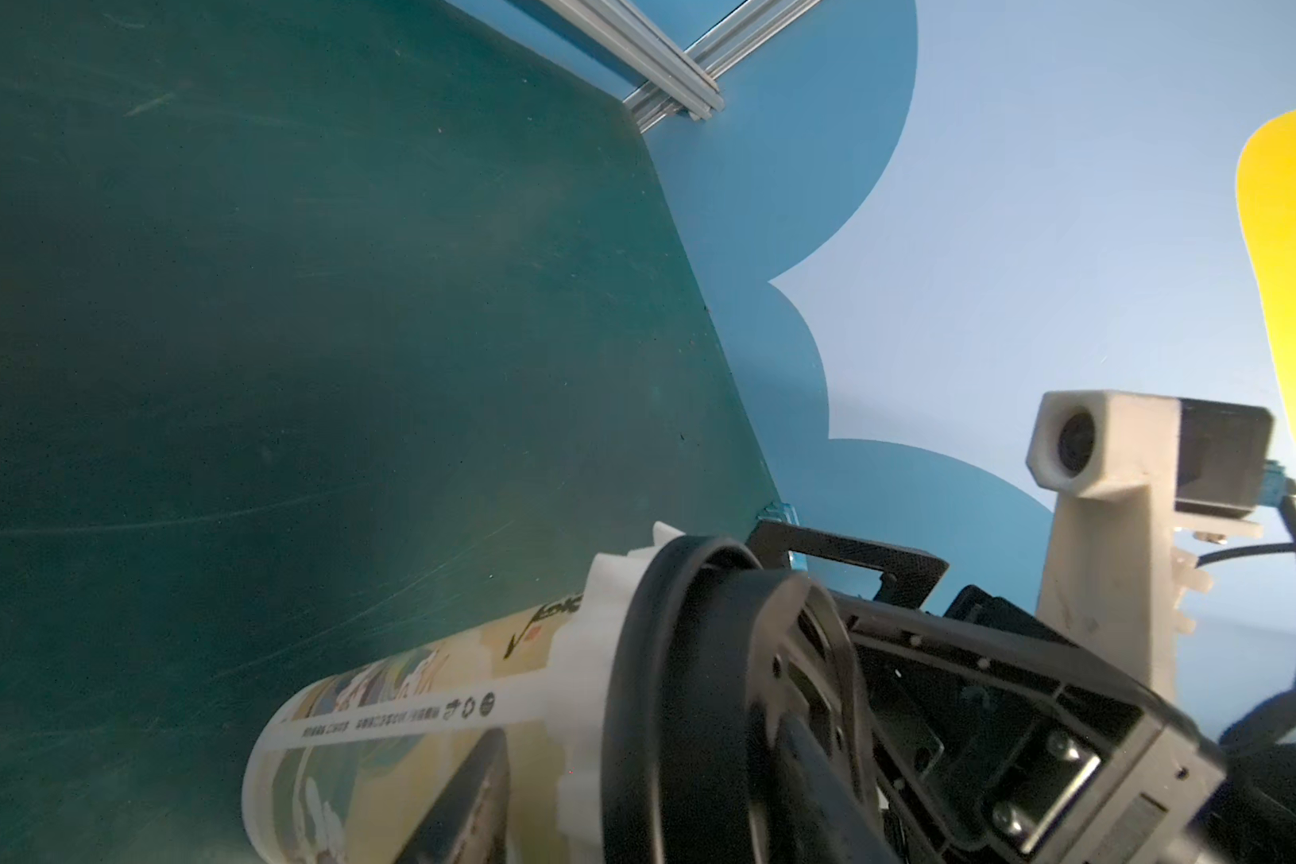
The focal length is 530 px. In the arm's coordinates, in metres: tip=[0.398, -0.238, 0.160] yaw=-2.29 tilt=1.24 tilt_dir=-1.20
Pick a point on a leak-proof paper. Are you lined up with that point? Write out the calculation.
Leak-proof paper: pixel (602, 575)
Spot straight below the gripper: (347, 727)
Error right in the picture: about 0.000 m
Error up in the picture: about 0.025 m
Picture right, in the arm's axes = (cos(yaw), sin(yaw)) = (cos(-2.29), sin(-2.29)) = (-0.659, -0.752)
Picture up, in the arm's axes = (-sin(yaw), cos(yaw)) = (0.752, -0.659)
Move = error right * picture right + error up * picture up = 0.000 * (-0.659, -0.752) + 0.025 * (0.752, -0.659) = (0.019, -0.016) m
Goal = tip + move = (0.398, -0.238) + (0.019, -0.016) = (0.417, -0.254) m
Distance to move = sqrt(0.019^2 + (-0.016)^2) = 0.025 m
Lined up (within 0.02 m)? 0.025 >= 0.02, so no
